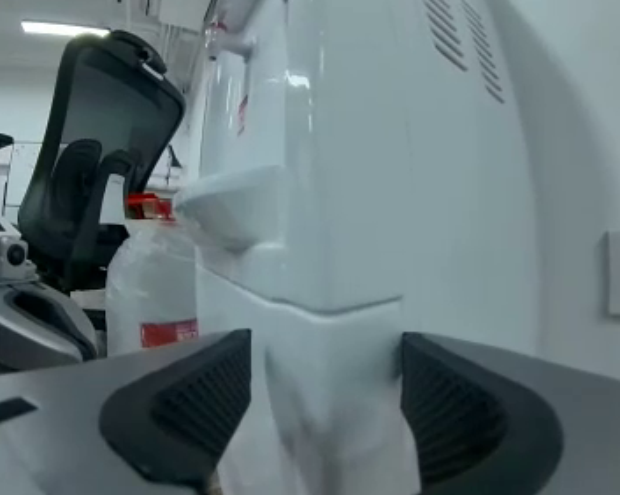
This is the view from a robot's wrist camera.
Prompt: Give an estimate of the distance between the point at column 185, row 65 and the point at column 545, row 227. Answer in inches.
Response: Around 181.7 in.

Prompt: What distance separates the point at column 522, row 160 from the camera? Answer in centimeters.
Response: Around 20.7 cm.

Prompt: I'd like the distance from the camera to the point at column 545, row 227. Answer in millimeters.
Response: Around 217 mm.

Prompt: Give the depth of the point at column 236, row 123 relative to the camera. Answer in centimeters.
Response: Around 27.8 cm.

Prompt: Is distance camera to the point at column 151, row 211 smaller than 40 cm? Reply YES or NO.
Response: NO.

